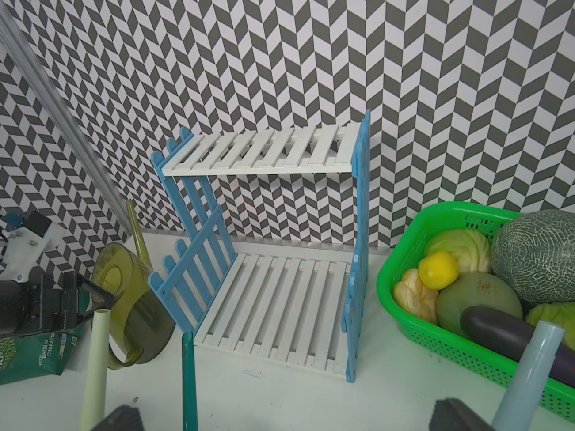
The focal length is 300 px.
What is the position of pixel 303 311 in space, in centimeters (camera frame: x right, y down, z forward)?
(2.7, 16.3, 53.0)

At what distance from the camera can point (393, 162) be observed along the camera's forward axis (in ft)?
1.763

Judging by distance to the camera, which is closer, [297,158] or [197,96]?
[297,158]

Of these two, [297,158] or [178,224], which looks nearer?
[297,158]

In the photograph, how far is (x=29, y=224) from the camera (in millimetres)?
370

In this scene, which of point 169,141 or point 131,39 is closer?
point 169,141

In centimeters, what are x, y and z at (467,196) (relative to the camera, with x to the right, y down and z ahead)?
(29.9, -2.7, 53.7)

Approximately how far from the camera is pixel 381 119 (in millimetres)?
503

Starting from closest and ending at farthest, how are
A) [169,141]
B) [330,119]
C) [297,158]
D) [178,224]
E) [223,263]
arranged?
[297,158]
[169,141]
[330,119]
[223,263]
[178,224]

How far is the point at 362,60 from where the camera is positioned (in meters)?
0.463

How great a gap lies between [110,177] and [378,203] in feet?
2.169

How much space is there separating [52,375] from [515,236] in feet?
2.559

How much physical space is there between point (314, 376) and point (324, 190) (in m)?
0.311

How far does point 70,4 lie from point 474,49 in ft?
2.122

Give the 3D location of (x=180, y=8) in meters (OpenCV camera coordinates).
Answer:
(-0.170, -0.302, 0.478)

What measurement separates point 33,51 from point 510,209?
95.5cm

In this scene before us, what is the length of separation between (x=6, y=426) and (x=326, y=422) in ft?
1.741

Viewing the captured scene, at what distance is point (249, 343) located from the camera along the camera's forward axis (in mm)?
487

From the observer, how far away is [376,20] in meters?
0.431

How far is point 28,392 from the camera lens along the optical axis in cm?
46.7

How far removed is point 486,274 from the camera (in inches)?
17.08

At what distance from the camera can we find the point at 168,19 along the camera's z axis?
49.1 cm

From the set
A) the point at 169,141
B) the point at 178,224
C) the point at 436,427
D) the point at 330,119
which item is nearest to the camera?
the point at 436,427
